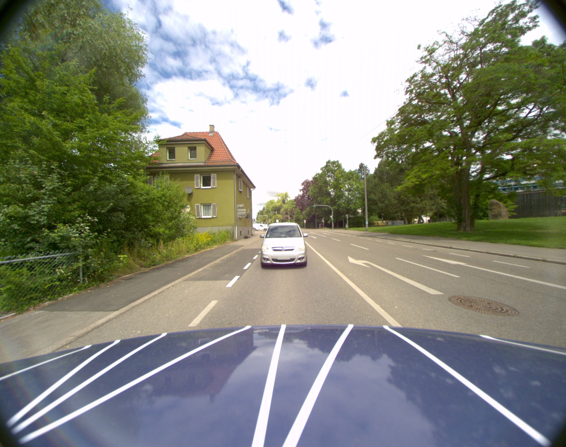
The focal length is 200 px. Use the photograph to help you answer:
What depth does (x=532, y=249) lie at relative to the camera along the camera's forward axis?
10.1 metres

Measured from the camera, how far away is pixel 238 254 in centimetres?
1161

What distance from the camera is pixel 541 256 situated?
826 cm

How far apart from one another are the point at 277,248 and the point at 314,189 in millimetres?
53150

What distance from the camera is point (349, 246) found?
1346cm

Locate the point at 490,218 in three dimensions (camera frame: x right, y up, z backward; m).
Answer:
(27.81, 1.02, -26.83)

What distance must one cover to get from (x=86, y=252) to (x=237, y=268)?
4.26 meters

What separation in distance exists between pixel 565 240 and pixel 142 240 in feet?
72.4

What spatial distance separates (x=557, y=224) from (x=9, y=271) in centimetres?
3271

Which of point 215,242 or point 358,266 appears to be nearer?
point 358,266

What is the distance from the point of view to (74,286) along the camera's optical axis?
4601 mm

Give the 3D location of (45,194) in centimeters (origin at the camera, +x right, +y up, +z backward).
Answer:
(-493, 65, -409)

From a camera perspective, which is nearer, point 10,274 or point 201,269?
point 10,274

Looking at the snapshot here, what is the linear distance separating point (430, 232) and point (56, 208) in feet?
79.9

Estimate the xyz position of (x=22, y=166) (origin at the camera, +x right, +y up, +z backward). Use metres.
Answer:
(-5.47, 1.24, -4.16)

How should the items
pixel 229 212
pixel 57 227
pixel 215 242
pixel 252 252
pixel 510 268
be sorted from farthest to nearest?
pixel 229 212, pixel 215 242, pixel 252 252, pixel 510 268, pixel 57 227

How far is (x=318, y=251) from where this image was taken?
11.4 metres

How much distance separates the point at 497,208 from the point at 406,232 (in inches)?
583

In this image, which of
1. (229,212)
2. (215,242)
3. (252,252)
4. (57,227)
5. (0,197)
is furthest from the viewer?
(229,212)

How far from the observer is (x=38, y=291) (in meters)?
3.97

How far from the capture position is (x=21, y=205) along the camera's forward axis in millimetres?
4196

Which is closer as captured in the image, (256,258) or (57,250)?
(57,250)

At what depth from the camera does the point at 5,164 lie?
4415mm
